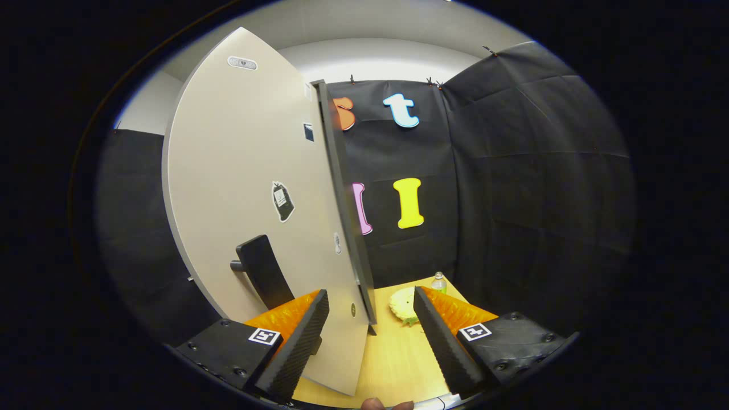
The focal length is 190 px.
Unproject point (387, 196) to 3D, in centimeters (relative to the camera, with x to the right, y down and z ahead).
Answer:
(10.3, -9.8, 100.5)

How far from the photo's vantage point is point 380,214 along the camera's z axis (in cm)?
102.0

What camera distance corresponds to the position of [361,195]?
3.259 feet

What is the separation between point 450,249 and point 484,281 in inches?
13.06

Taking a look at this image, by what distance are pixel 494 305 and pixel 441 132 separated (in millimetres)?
1233

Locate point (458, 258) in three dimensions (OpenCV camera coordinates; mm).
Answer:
(604, 354, 1124)

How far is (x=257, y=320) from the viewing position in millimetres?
82

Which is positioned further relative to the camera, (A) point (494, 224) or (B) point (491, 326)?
(A) point (494, 224)

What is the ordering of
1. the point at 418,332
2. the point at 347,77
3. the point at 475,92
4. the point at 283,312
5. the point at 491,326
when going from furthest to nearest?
the point at 347,77 > the point at 475,92 > the point at 418,332 > the point at 283,312 > the point at 491,326

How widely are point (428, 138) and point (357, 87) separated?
55.3 centimetres

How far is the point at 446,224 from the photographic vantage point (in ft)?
3.483

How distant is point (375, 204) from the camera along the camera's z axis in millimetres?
1008

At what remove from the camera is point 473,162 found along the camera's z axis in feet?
2.829

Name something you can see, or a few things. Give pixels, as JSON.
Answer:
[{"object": "dark handle", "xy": [263, 272]}]

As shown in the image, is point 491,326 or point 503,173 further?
point 503,173

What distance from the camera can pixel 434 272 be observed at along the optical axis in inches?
44.06

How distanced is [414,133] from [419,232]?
659 mm

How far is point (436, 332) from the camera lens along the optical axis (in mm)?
81
